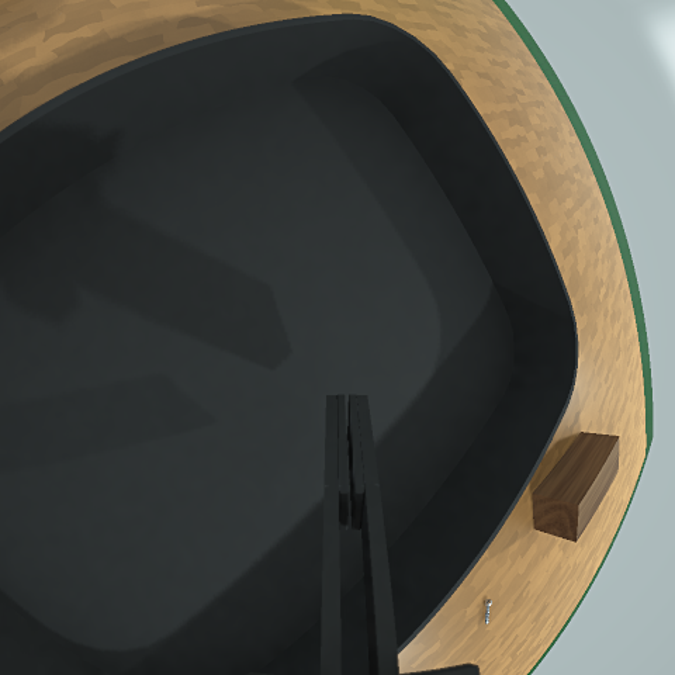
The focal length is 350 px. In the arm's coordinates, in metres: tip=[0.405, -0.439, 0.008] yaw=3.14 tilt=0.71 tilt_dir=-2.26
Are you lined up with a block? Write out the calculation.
Block: at (575, 485)
Where the gripper would land, going straight down: (312, 405)
Gap right in the picture ≈ 0.196 m
Gap up in the picture ≈ -0.080 m
Picture right, in the arm's axes = (cos(yaw), sin(yaw)) = (cos(3.14), sin(3.14)) = (-1.000, 0.002)
Picture up, in the arm's axes = (-sin(yaw), cos(yaw)) = (-0.002, -1.000)
Move = gap right * picture right + gap up * picture up = 0.196 * (-1.000, 0.002) + (-0.080) * (-0.002, -1.000) = (-0.196, 0.080) m
New position = tip + move = (0.405, -0.439) + (-0.196, 0.080) = (0.209, -0.359) m
Distance to move = sqrt((-0.196)^2 + 0.080^2) = 0.212 m
Lined up (within 0.02 m)? 0.212 >= 0.02, so no
